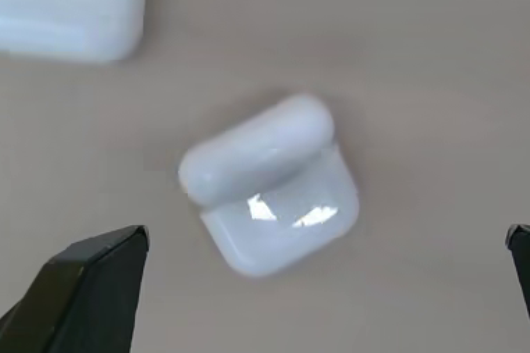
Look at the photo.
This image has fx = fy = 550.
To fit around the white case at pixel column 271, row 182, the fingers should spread 1.9 in.
